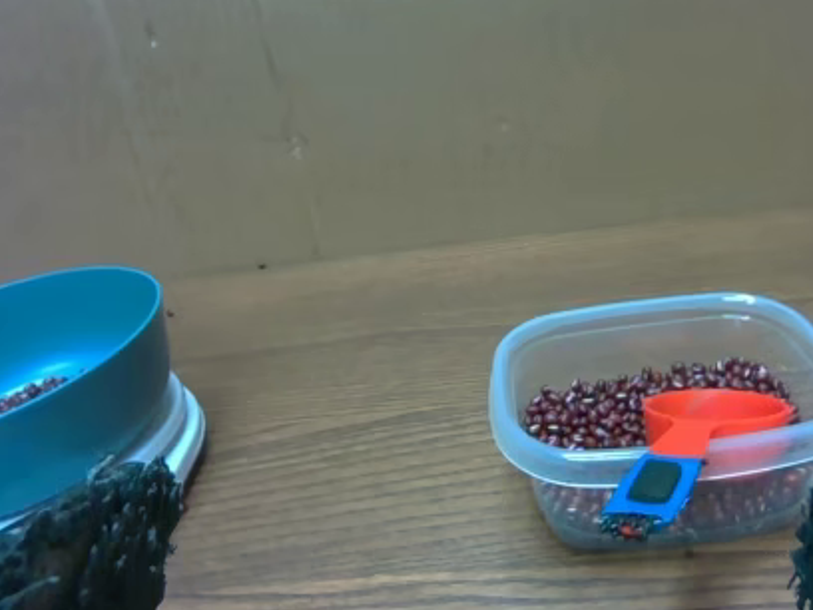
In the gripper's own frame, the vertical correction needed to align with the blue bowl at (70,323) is 136mm down.
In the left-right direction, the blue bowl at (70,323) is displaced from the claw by 273mm to the left.
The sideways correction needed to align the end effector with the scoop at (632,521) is 41mm to the right.
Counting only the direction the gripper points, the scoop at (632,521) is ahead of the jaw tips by 73mm.
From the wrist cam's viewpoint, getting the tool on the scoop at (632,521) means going down.
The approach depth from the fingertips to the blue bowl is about 281mm.
